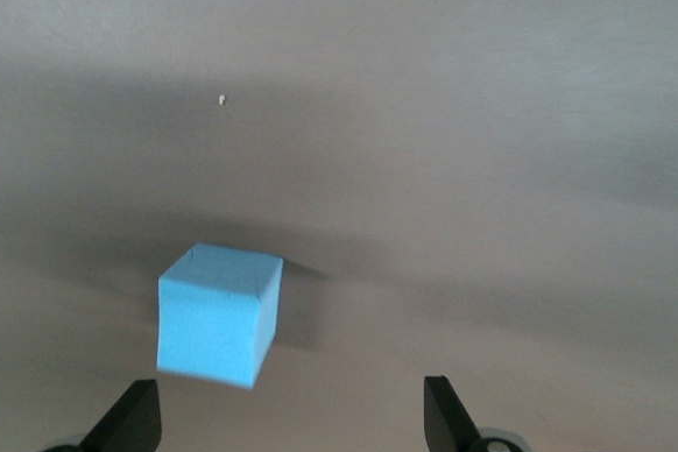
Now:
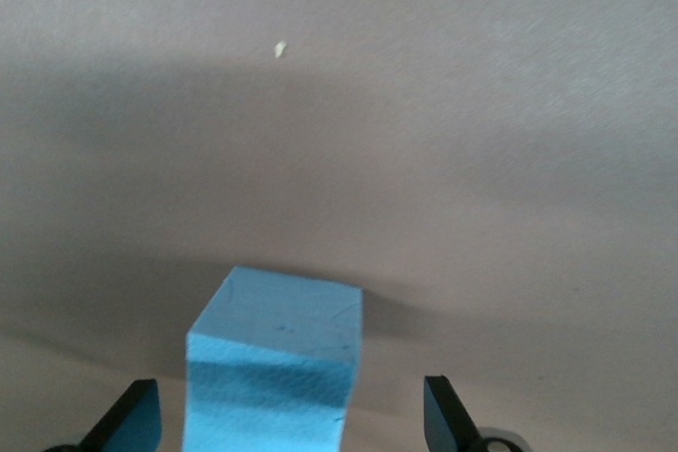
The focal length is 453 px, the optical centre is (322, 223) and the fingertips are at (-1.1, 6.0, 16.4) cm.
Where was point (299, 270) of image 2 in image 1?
[243, 245]
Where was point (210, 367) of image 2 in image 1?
[173, 298]
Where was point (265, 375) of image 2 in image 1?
[206, 304]
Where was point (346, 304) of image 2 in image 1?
[266, 267]
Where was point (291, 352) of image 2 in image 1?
[221, 290]
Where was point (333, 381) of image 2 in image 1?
[247, 307]
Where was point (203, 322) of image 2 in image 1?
[170, 273]
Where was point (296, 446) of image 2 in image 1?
[226, 351]
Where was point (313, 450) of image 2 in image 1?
[237, 353]
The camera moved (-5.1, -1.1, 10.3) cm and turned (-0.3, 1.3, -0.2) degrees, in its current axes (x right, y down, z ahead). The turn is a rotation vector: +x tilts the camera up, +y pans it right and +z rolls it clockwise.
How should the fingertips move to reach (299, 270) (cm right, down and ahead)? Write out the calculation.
Match in image 1: (243, 245)
Lens distortion: small
Without the rotation = (243, 245) rotated by (0.3, -1.3, 0.2) degrees = (232, 242)
Parallax in x = 232 - 299 = -67 px
Pixels from centre = 232 - 322 = -90 px
Depth = (focal length * move right - pixels from centre * move ahead) / parallax = (453 * (-5.1) - (-90) * 10.3) / (-67) = (-2310.3 - (-927)) / (-67) = -1383.3 / (-67) = 20.6 cm
Right of the camera = (x - centre x) * depth / focal length = (299 - 322) * 20.6 / 453 = -1.0 cm
Down from the camera = (y - centre y) * depth / focal length = (270 - 223) * 20.6 / 453 = 2.1 cm
From the fingertips = (right, down, depth) - fingertips = (-1.0, 2.1, 20.6) - (-1.1, 6.0, 16.4) = (0.1, -3.9, 4.2) cm
If I closed now, would that point be between the fingertips? no
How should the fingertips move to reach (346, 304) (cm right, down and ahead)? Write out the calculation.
Match in image 1: (266, 267)
Lens distortion: small
Without the rotation = (266, 267) rotated by (0.3, -1.3, 0.2) degrees = (255, 265)
Parallax in x = 255 - 346 = -91 px
Pixels from centre = 255 - 322 = -67 px
Depth = (focal length * move right - pixels from centre * move ahead) / parallax = (453 * (-5.1) - (-67) * 10.3) / (-91) = (-2310.3 - (-690.1)) / (-91) = -1620.2 / (-91) = 17.8 cm
Right of the camera = (x - centre x) * depth / focal length = (346 - 322) * 17.8 / 453 = 0.9 cm
Down from the camera = (y - centre y) * depth / focal length = (304 - 223) * 17.8 / 453 = 3.2 cm
From the fingertips = (right, down, depth) - fingertips = (0.9, 3.2, 17.8) - (-1.1, 6.0, 16.4) = (2.0, -2.8, 1.4) cm
If I closed now, would that point be between the fingertips? no
